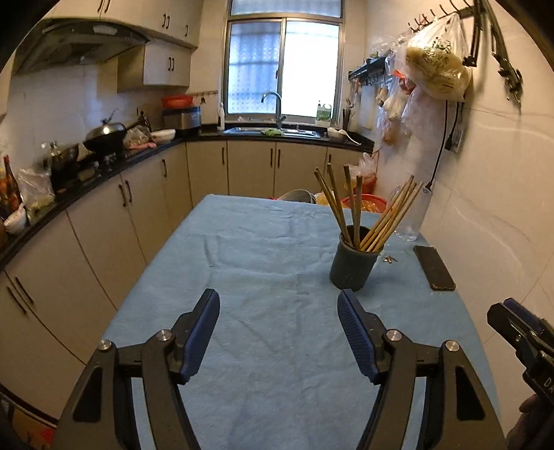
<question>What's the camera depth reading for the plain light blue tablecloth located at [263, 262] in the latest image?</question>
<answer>431 mm</answer>
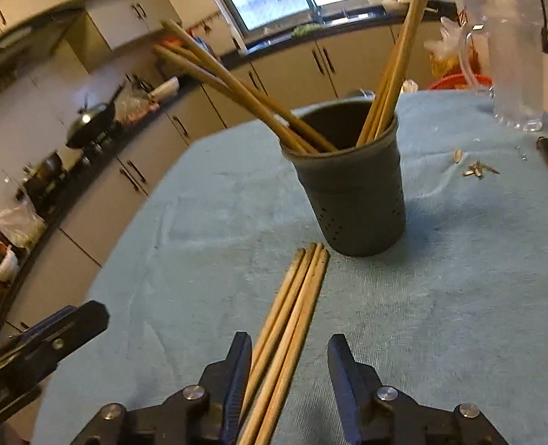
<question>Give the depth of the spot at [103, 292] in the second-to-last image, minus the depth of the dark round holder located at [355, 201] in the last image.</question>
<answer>614 mm</answer>
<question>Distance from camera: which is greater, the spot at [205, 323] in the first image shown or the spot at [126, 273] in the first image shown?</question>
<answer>the spot at [126, 273] in the first image shown</answer>
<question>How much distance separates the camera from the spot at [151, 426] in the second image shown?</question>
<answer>60 mm</answer>
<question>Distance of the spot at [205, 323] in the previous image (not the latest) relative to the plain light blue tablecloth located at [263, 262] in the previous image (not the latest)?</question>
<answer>343 mm</answer>
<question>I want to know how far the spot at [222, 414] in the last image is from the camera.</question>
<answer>66 mm</answer>
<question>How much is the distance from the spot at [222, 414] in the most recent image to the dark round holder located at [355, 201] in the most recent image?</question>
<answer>147 mm</answer>
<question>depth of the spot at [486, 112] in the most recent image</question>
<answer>290 mm</answer>
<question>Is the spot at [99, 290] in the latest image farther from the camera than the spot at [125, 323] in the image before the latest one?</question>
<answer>yes</answer>
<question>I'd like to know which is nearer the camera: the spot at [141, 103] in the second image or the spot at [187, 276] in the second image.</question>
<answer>the spot at [187, 276] in the second image</answer>
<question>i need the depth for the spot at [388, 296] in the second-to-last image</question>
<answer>365 mm</answer>
